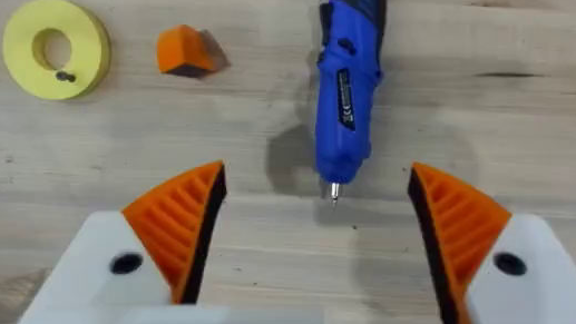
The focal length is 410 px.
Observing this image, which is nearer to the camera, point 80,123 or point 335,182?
point 335,182

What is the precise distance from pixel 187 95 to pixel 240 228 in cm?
13.6

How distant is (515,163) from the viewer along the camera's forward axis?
1.203ft

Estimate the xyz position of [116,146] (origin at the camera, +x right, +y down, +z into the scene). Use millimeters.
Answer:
(-161, -15, 392)

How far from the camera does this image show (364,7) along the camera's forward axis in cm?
31.9

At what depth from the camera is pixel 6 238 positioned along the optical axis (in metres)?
0.416

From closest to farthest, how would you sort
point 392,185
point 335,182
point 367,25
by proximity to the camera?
point 367,25
point 335,182
point 392,185

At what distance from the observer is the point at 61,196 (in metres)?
0.404

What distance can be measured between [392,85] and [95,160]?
0.944 feet

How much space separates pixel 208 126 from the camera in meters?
0.382

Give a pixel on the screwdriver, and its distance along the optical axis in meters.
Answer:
[345, 70], 0.324 meters

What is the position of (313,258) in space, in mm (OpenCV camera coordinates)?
(25, 93, 396)

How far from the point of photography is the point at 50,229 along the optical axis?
411 millimetres

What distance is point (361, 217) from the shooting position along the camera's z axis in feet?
1.266

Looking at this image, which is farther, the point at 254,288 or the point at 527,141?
the point at 254,288

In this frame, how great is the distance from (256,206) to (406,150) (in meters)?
0.150

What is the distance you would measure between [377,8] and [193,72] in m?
0.162

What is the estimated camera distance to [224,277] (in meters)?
0.406
